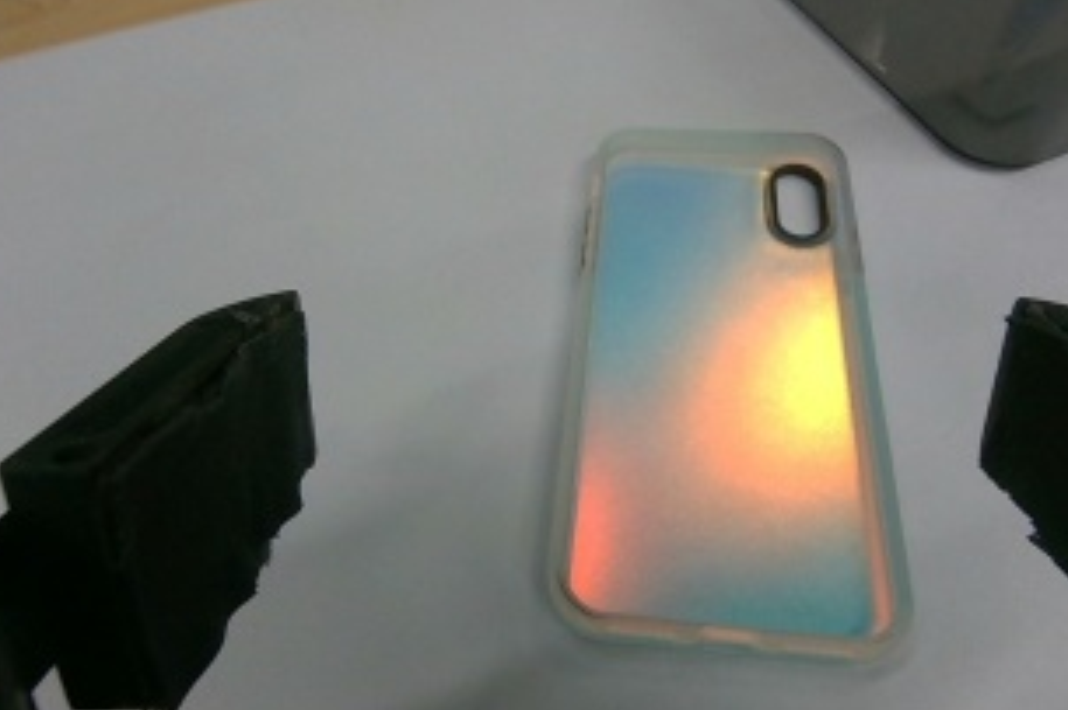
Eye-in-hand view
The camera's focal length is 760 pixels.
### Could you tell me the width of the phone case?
7.6 cm.

